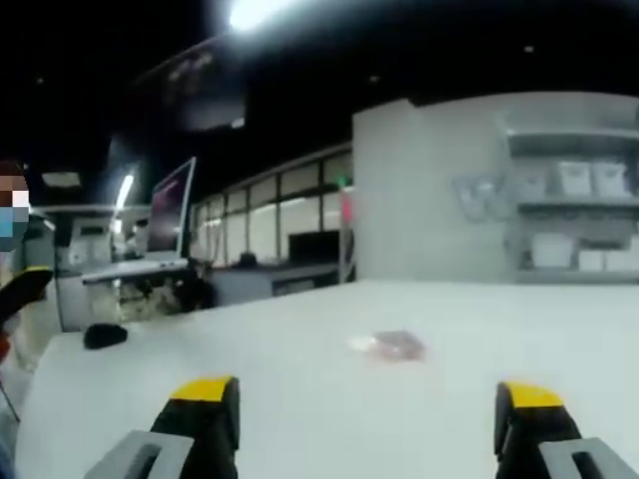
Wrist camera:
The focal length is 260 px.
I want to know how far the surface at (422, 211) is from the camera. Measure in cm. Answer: About 253.5 centimeters from the camera.
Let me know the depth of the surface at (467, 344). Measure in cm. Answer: 31.9 centimeters from the camera.
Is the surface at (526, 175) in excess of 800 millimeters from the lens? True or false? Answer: True
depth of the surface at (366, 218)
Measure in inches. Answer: The depth is 111.5 inches.
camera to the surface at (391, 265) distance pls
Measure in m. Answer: Estimated at 2.671 meters.
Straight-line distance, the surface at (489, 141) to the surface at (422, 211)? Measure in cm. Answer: 106.1 centimeters
